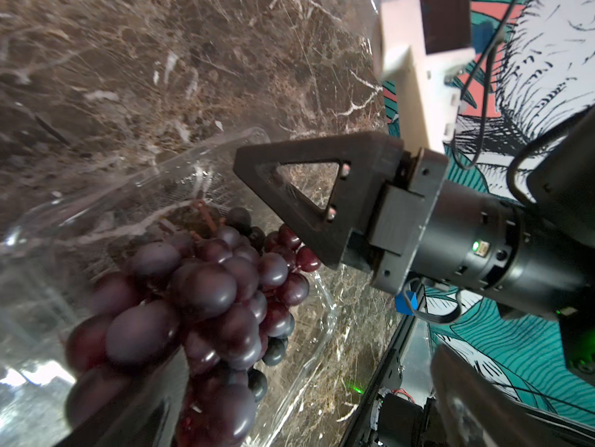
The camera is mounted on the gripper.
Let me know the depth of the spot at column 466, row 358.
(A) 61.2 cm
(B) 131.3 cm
A
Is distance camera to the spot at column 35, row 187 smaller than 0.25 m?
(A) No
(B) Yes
B
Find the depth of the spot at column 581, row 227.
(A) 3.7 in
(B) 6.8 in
A
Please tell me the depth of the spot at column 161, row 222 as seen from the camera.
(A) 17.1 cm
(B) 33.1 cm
A
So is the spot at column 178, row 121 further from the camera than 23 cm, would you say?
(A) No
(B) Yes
A
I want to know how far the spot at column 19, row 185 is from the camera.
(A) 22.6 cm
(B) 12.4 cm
B
